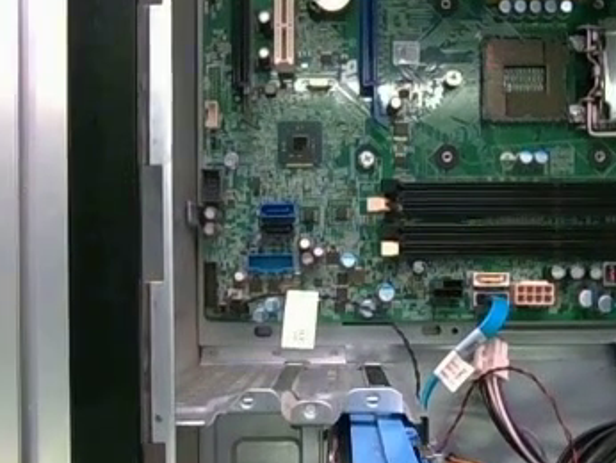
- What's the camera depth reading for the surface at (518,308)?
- Approx. 33.5 cm
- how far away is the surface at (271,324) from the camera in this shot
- Approx. 34.4 cm
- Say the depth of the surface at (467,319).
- Approx. 34.0 cm
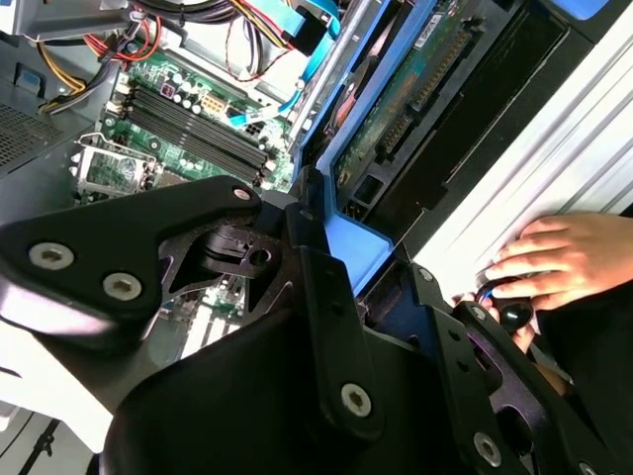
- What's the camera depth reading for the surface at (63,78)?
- Approx. 29.5 cm
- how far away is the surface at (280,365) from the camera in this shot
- Approx. 7.2 cm
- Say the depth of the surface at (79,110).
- Approx. 36.6 cm
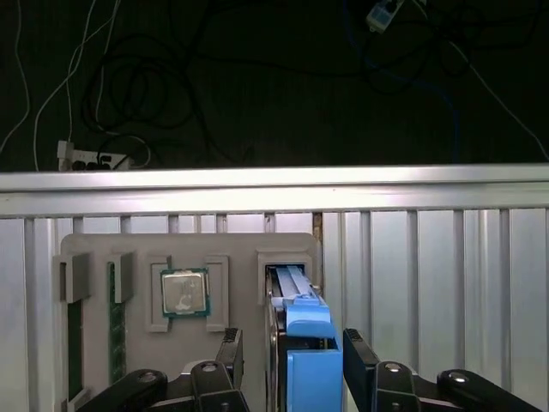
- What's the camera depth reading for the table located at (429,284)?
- Approx. 28.6 cm
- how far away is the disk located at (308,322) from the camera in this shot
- Approx. 13.2 cm
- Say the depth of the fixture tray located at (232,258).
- Approx. 27.4 cm
